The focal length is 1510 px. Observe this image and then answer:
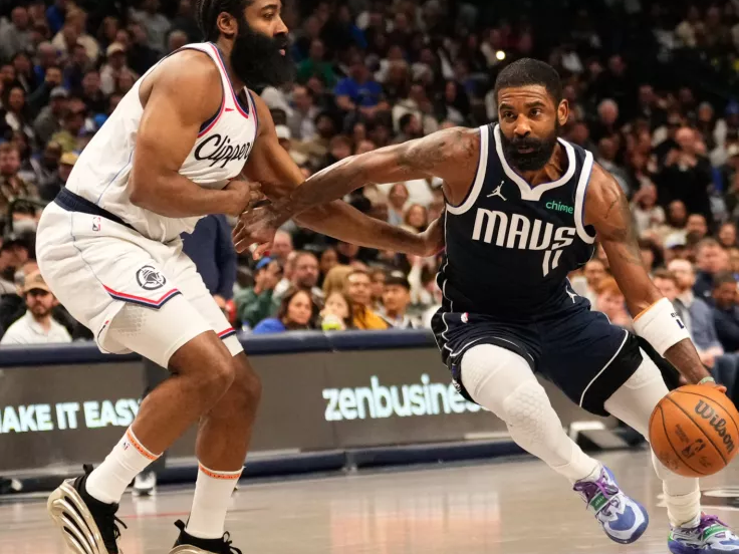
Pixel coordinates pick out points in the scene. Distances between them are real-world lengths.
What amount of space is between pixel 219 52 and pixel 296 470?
5357 mm

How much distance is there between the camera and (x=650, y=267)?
1407 centimetres

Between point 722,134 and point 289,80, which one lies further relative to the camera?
point 722,134

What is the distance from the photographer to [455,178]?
5.89m

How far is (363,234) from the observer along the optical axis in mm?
6350

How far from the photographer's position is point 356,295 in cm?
1144

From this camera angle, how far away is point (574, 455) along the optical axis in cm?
568

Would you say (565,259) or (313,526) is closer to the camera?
(565,259)

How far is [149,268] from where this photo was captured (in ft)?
18.1

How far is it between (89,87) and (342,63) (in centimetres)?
425

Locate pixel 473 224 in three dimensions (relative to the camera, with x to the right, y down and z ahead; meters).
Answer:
(0.41, -0.21, 5.93)

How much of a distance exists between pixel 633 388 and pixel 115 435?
4.79 m

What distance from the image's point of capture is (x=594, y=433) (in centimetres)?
1188

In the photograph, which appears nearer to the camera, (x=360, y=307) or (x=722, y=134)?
(x=360, y=307)

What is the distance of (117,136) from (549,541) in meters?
2.49

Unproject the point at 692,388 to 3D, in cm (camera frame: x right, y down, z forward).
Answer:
(120, 41, 556)

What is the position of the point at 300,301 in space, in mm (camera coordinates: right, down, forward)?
(-502, 180, 11039)

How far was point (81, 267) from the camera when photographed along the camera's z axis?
554cm

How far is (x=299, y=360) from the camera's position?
10578mm

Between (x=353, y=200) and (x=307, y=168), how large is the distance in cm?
102

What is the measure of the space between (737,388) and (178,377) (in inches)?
337

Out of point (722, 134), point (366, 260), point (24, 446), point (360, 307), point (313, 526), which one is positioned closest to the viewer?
point (313, 526)

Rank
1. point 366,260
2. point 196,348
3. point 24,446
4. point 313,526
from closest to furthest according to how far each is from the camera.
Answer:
1. point 196,348
2. point 313,526
3. point 24,446
4. point 366,260
